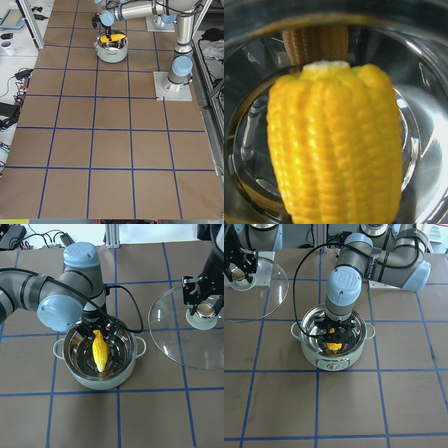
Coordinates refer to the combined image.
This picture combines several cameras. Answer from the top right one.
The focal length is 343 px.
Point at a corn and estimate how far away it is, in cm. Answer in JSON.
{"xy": [334, 162], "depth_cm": 11.7}
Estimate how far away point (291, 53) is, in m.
0.165
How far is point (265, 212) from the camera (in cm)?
26.4
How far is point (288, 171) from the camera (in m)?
0.122
